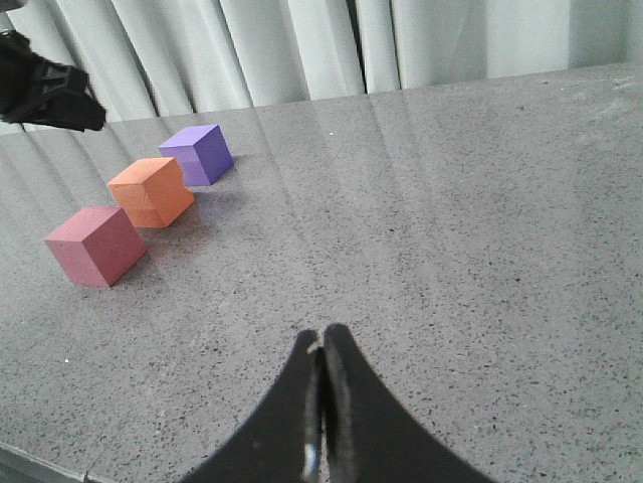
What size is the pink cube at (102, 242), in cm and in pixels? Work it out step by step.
Real span ≈ 8.0 cm
Edge pixels: (65, 269), (131, 223)
Apparent span = √((131 - 65)² + (269 - 223)²) = 80 px
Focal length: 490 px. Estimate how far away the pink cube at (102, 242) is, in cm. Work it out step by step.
Distance = focal length · real span / apparent span = 490 · 8.0 / 80 = 49.0 cm
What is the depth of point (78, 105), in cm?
45.0
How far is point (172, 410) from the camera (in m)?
0.346
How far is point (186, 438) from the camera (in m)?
0.323
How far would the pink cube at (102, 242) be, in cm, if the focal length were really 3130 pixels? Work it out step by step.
Distance = focal length · real span / apparent span = 3130 · 8.0 / 80 = 313.0 cm
